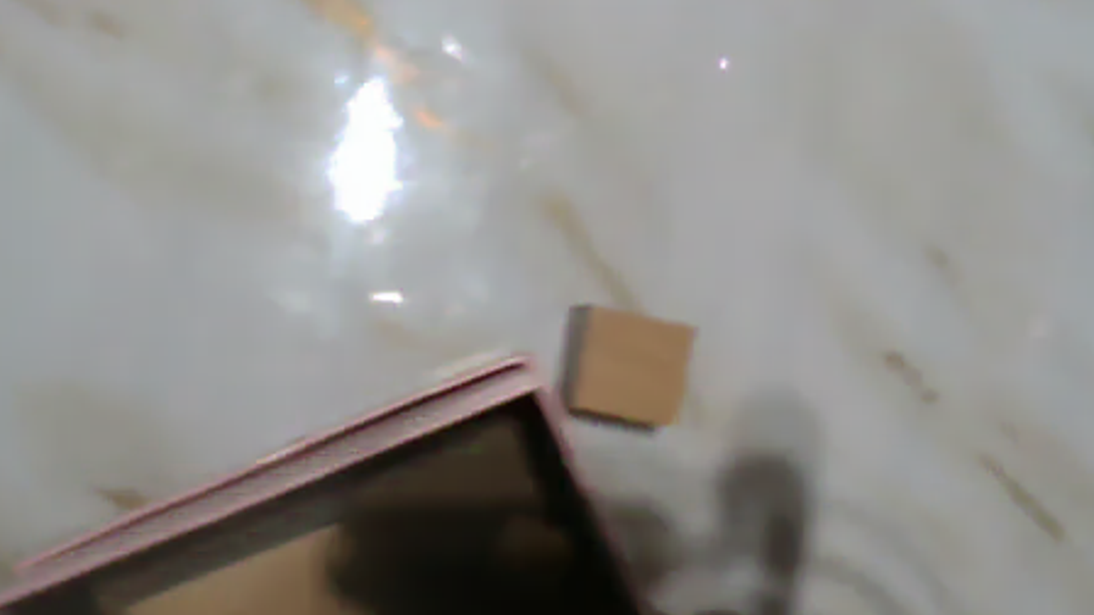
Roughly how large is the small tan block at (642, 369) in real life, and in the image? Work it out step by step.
True size ~ 3.3 cm
Endpoints: (567, 356), (685, 378)
Size in pixels = sqrt((685 - 567)**2 + (378 - 356)**2) = 120 px
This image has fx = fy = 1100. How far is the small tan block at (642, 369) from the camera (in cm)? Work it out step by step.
Depth = focal length * true size / size in pixels = 1100 * 3.3 / 120 = 30.2 cm
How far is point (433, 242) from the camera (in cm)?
32.4
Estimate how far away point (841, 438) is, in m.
0.34
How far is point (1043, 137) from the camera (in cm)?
33.5
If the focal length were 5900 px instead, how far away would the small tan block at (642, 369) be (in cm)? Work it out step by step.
Depth = focal length * true size / size in pixels = 5900 * 3.3 / 120 = 162.2 cm
